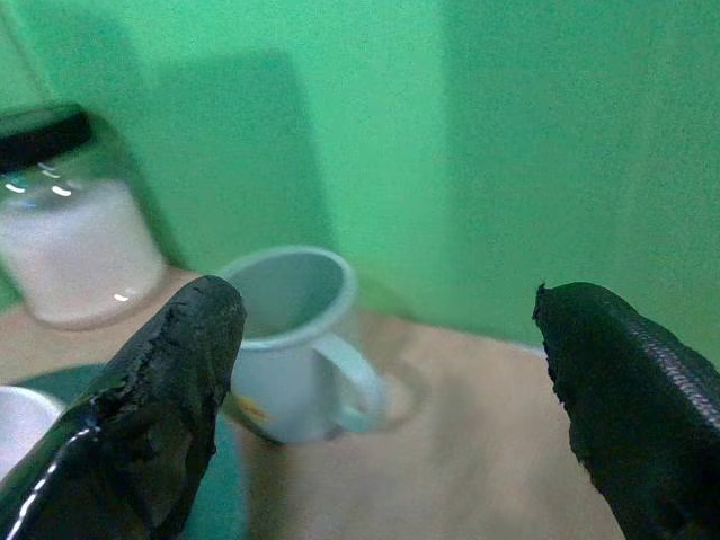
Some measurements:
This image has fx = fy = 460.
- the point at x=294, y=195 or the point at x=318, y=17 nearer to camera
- The nearer one is the point at x=318, y=17.
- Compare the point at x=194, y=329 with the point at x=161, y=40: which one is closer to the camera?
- The point at x=194, y=329 is closer to the camera.
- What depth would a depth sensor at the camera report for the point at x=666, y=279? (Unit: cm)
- Its depth is about 21.4 centimetres.
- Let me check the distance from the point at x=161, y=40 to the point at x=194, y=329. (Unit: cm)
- Around 28.2 centimetres, point to point.
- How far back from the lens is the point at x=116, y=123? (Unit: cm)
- I'd say 35.5 centimetres.
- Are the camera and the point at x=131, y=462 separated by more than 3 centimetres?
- Yes
